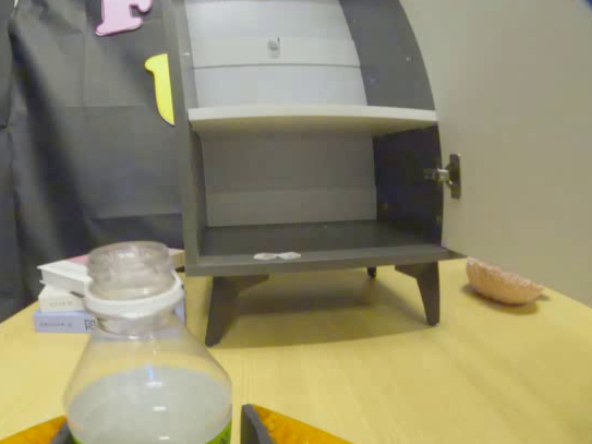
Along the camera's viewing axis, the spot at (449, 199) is 47.3 centimetres out.
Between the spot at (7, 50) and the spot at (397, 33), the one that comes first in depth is the spot at (397, 33).
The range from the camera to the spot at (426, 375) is 39.4 centimetres.
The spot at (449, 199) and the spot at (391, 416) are 32.0 centimetres apart.
